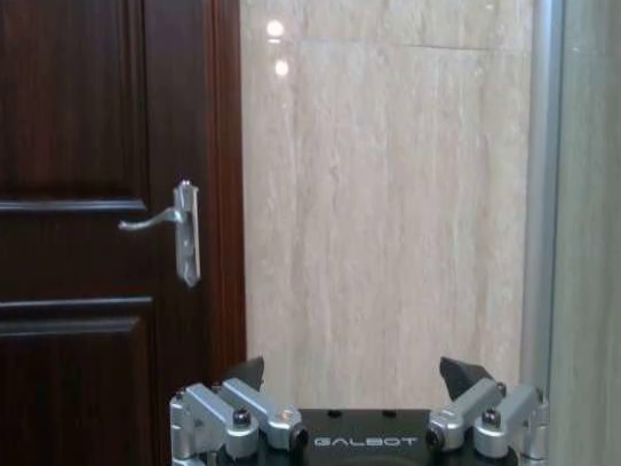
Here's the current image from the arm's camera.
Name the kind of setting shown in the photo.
Indoors, facing a door and wall
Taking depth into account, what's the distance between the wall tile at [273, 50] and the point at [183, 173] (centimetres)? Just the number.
24.5
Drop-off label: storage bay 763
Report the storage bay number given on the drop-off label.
The label gives storage bay 763.
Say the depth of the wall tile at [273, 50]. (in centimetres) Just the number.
61.0
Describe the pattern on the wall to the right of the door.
The wall is beige with faint vertical, marble-like streaks.
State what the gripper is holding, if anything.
Nothing
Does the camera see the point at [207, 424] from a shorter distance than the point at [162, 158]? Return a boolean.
true
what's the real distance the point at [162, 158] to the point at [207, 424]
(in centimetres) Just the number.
63.2
